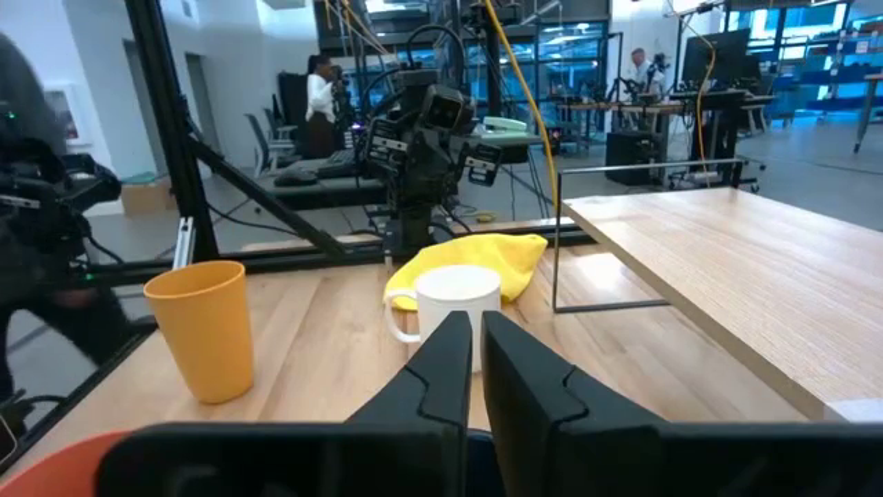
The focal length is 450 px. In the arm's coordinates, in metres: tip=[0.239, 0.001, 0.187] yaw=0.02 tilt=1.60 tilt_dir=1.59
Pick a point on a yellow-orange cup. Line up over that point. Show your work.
Yellow-orange cup: pixel (195, 294)
Spot straight below the gripper: below the image
Offset right in the image ≈ -0.223 m
Offset up in the image ≈ 0.250 m
Image right, in the arm's axes = (cos(yaw), sin(yaw)) = (cos(0.02), sin(0.02)) = (1.000, 0.020)
Image up, in the arm's axes = (-sin(yaw), cos(yaw)) = (-0.020, 1.000)
Move = offset right × image right + offset up × image up = -0.223 × (1.000, 0.020) + 0.250 × (-0.020, 1.000) = (-0.228, 0.246) m
Goal = tip + move = (0.239, 0.001) + (-0.228, 0.246) = (0.011, 0.247) m
Distance to move = √((-0.228)² + 0.246²) = 0.335 m
Lined up already (within 0.02 m)? 0.335 ≥ 0.02, so no
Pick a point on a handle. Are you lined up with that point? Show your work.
Handle: pixel (406, 337)
Spot straight below the gripper: below the image
Offset right in the image ≈ -0.054 m
Offset up in the image ≈ 0.342 m
Image right, in the arm's axes = (cos(yaw), sin(yaw)) = (cos(0.02), sin(0.02)) = (1.000, 0.020)
Image up, in the arm's axes = (-sin(yaw), cos(yaw)) = (-0.020, 1.000)
Move = offset right × image right + offset up × image up = -0.054 × (1.000, 0.020) + 0.342 × (-0.020, 1.000) = (-0.061, 0.341) m
Goal = tip + move = (0.239, 0.001) + (-0.061, 0.341) = (0.178, 0.342) m
Distance to move = √((-0.061)² + 0.341²) = 0.346 m
Lined up (within 0.02 m)? 0.346 ≥ 0.02, so no
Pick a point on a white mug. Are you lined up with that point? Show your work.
White mug: pixel (455, 287)
Spot straight below the gripper: below the image
Offset right in the image ≈ 0.002 m
Offset up in the image ≈ 0.304 m
Image right, in the arm's axes = (cos(yaw), sin(yaw)) = (cos(0.02), sin(0.02)) = (1.000, 0.020)
Image up, in the arm's axes = (-sin(yaw), cos(yaw)) = (-0.020, 1.000)
Move = offset right × image right + offset up × image up = 0.002 × (1.000, 0.020) + 0.304 × (-0.020, 1.000) = (-0.004, 0.304) m
Goal = tip + move = (0.239, 0.001) + (-0.004, 0.304) = (0.235, 0.305) m
Distance to move = √((-0.004)² + 0.304²) = 0.304 m
Lined up (within 0.02 m)? 0.304 ≥ 0.02, so no
